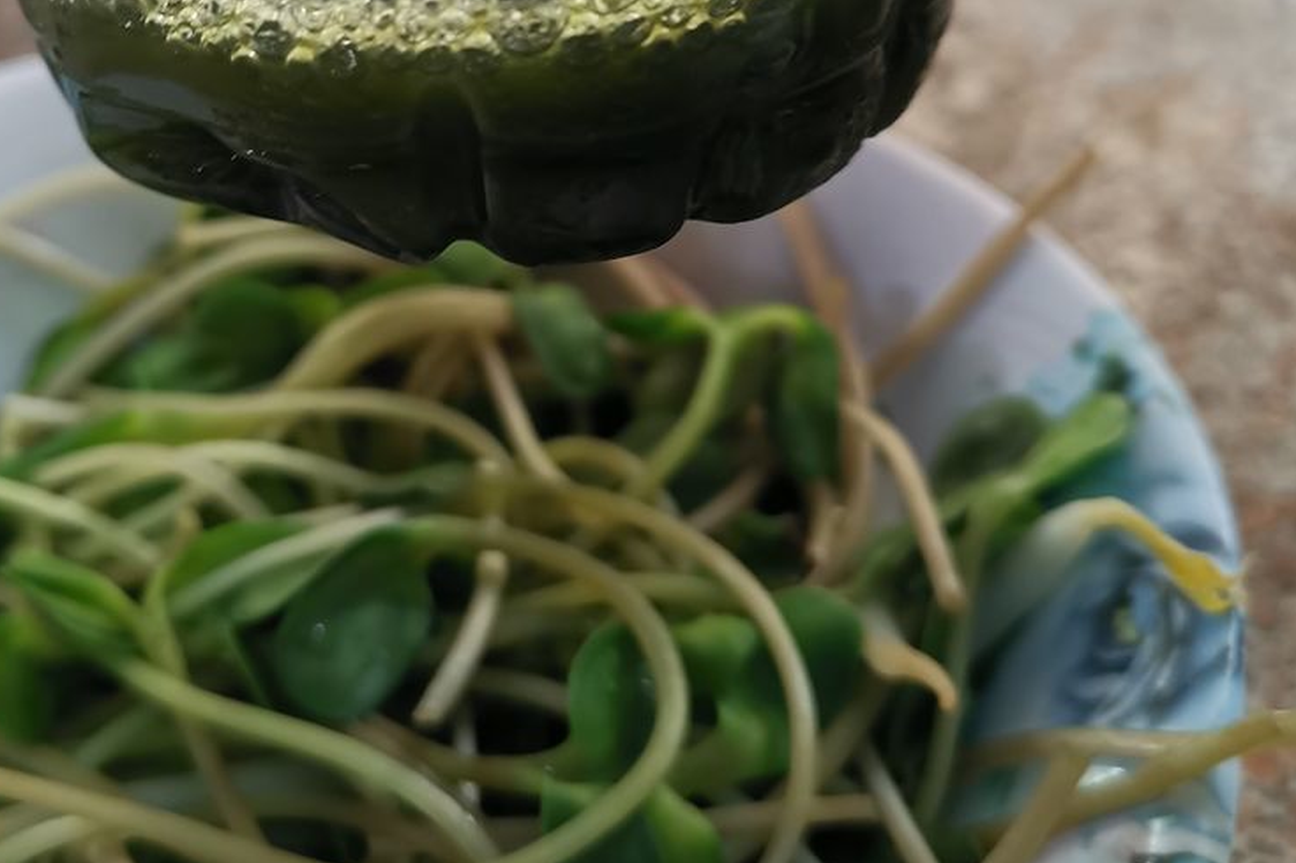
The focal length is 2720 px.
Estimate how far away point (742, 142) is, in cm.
18.9
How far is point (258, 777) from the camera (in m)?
0.222
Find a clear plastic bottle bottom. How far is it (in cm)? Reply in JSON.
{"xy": [507, 69], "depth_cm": 17.9}
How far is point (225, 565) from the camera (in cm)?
22.5
